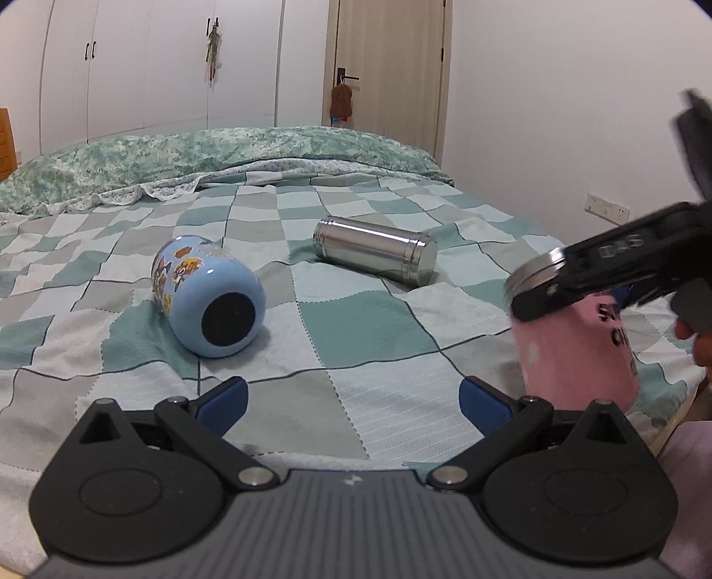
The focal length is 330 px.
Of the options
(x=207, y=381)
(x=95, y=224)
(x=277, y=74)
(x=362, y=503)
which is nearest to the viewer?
(x=362, y=503)

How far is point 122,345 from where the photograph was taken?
0.713 ft

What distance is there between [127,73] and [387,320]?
2260 millimetres

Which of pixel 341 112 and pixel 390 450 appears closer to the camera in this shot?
pixel 390 450

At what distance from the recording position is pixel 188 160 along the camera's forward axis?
825 mm

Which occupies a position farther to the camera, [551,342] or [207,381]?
[207,381]

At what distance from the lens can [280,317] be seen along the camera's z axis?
0.30 meters

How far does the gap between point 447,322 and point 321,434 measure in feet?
0.56

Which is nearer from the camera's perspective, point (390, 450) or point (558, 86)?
point (390, 450)

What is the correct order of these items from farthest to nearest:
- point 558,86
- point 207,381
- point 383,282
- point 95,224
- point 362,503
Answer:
point 558,86 > point 95,224 > point 383,282 > point 207,381 > point 362,503

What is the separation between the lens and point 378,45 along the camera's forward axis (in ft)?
5.78

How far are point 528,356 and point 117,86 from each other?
239.0cm

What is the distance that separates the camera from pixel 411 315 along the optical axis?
312 millimetres

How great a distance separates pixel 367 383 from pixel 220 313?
118mm

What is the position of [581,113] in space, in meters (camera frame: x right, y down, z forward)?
(1.091, -0.885, 1.149)

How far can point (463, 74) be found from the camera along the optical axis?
6.181 ft

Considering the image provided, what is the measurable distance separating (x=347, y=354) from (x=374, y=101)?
2.18 metres

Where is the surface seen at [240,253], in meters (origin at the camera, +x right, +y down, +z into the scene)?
(-0.157, -0.060, 0.432)

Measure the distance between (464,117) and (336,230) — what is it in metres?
2.13

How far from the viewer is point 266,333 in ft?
0.92

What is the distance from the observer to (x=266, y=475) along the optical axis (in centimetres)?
6.0

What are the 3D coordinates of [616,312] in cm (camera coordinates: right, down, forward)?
(18.8, 1.1, 18.5)

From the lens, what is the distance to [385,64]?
1.84 m
